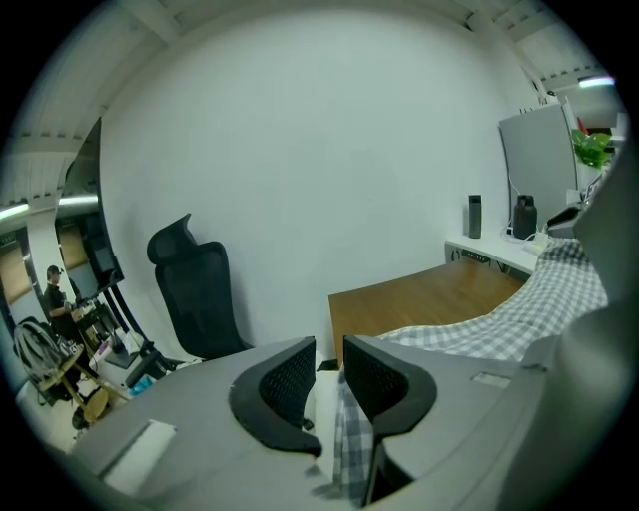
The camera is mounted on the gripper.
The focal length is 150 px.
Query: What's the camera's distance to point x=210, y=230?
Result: 0.612 meters
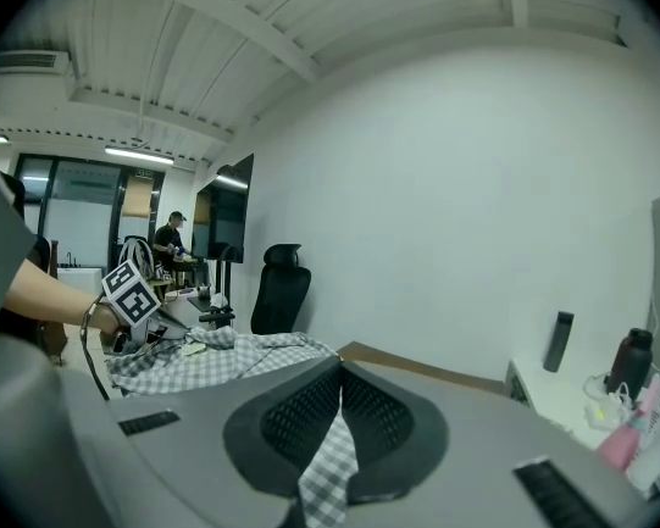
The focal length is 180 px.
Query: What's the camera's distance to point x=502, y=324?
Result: 0.535 meters
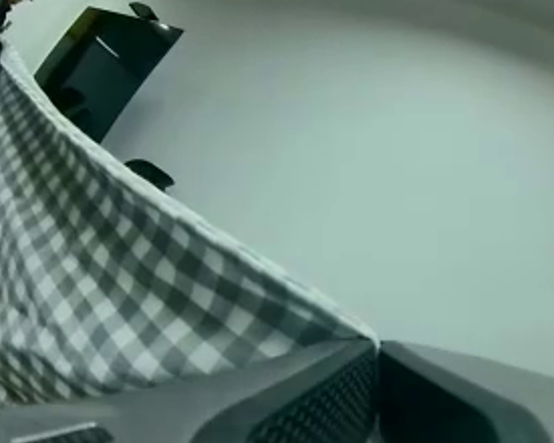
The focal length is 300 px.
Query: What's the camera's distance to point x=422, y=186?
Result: 0.991 meters
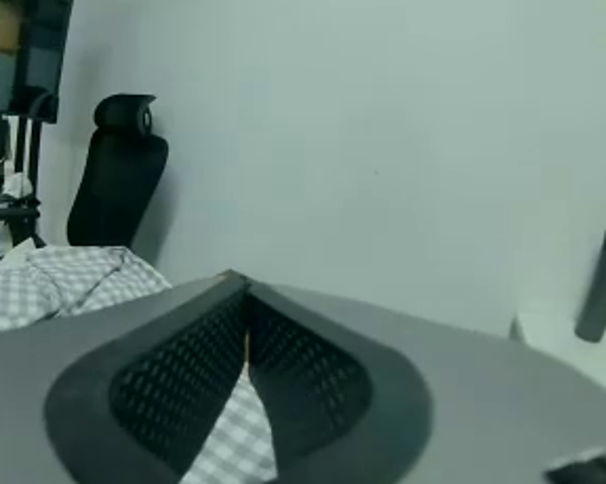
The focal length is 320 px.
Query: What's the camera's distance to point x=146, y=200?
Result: 0.911 meters
